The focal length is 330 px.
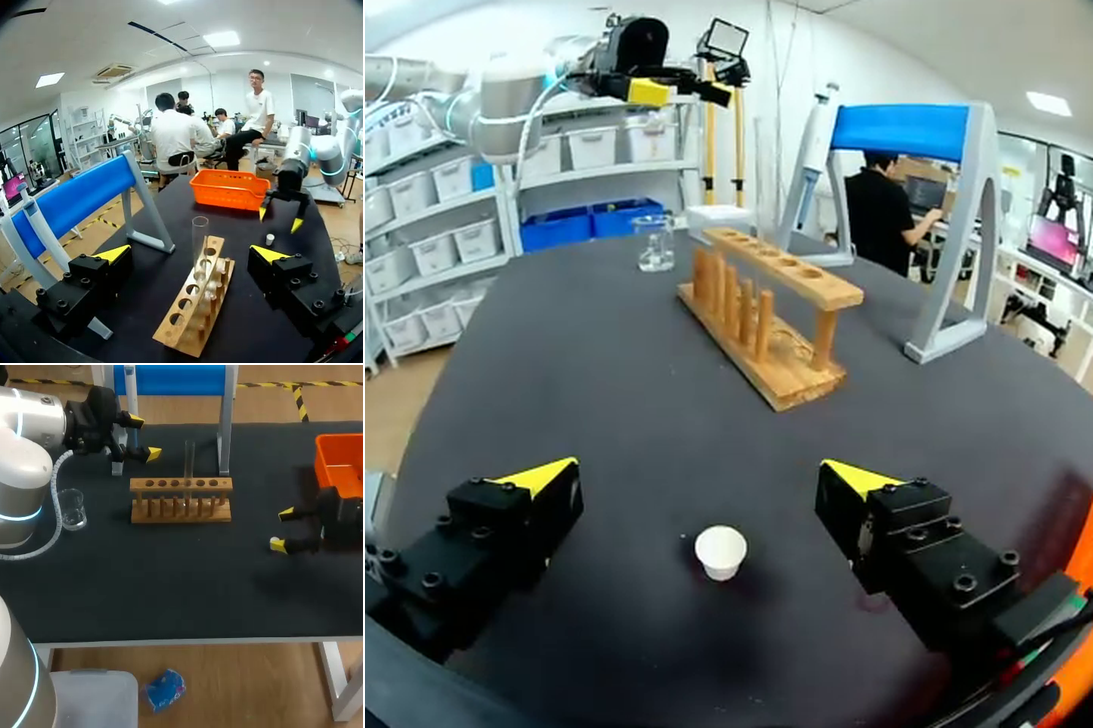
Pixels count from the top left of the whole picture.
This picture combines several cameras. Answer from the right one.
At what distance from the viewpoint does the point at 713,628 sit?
11.6 centimetres

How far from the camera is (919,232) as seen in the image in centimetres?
150.2

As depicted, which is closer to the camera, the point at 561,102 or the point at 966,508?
the point at 966,508

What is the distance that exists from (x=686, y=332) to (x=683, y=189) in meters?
2.228

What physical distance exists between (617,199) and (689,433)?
2382 mm

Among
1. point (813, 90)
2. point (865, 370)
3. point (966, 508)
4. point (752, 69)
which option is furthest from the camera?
point (813, 90)

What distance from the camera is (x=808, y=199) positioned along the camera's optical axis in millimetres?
421

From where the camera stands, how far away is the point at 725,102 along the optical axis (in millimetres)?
286

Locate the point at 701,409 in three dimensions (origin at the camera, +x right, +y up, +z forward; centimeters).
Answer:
(-2.0, -3.4, 24.5)

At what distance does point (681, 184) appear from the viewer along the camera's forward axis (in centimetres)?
216.9

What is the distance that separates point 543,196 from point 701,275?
87.81 inches

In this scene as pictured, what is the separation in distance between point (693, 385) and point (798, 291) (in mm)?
111

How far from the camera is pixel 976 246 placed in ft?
4.354

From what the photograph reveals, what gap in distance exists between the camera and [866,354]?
0.311 metres

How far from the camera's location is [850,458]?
0.667 ft

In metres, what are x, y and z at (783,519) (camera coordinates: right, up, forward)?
(0.031, -0.085, 0.169)

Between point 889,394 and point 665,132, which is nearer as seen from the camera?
point 889,394
